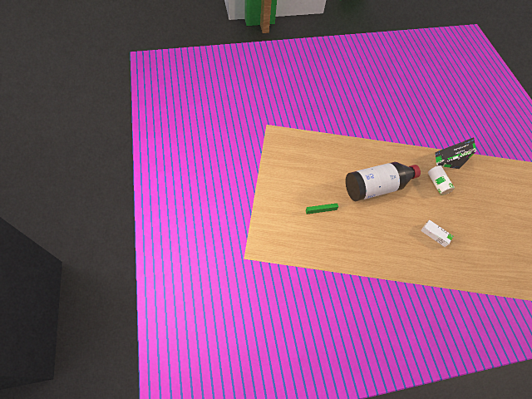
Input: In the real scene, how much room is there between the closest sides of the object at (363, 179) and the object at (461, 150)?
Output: 8.4 cm
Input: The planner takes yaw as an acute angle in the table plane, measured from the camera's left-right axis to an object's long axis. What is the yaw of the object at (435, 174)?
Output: 74 degrees
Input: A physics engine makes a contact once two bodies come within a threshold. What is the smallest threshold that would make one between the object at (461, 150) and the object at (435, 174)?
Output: 2.1 cm
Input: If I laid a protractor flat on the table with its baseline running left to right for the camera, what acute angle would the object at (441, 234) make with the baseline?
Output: 40 degrees
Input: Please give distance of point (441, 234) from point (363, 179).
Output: 20.3 cm
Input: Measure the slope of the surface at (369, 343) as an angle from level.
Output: 0 degrees
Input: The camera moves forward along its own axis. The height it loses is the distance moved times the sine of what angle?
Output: 61 degrees
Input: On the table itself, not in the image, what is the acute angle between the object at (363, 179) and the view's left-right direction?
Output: 17 degrees
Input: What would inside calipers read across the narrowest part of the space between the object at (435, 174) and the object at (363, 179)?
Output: 4.0 cm
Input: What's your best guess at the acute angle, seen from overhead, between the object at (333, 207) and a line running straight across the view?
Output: 10 degrees
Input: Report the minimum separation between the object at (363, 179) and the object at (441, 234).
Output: 8.6 cm
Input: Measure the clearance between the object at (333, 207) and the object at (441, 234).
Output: 18.6 cm
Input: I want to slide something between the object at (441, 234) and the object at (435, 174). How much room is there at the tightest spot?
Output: 8.2 cm
